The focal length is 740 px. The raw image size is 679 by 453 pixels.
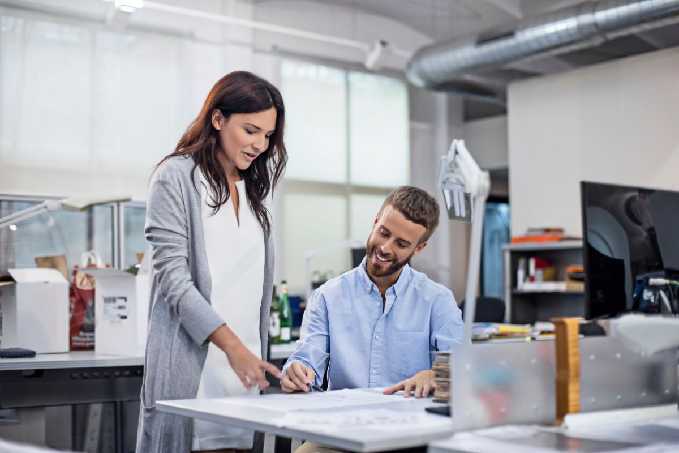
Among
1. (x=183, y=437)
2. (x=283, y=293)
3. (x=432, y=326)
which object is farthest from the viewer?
(x=283, y=293)

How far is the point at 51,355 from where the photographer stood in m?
2.99

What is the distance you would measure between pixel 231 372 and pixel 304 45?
5396mm

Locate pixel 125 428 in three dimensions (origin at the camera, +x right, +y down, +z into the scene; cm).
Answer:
(-108, 102, 376)

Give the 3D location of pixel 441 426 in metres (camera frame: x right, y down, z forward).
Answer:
(0.17, 0.33, 1.22)

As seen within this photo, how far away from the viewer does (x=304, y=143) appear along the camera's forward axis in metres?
6.75

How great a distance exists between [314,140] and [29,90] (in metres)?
2.49

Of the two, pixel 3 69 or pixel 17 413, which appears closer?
pixel 17 413

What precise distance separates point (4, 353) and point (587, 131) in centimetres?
474

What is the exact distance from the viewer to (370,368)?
6.29ft

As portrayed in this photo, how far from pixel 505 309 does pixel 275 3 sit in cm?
331

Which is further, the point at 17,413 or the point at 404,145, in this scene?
the point at 404,145

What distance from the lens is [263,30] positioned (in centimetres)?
648

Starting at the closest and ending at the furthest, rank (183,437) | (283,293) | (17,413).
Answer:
1. (183,437)
2. (17,413)
3. (283,293)

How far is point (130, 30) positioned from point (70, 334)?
334 centimetres

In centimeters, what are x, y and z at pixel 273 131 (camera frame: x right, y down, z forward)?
(-17, -24, 184)

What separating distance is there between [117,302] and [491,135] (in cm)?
558

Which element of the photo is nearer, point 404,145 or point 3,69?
point 3,69

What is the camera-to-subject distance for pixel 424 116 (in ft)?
25.6

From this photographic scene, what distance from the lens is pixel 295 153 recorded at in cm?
670

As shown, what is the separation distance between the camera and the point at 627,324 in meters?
1.48

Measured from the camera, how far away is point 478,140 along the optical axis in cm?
793

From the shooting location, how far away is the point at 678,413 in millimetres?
1552
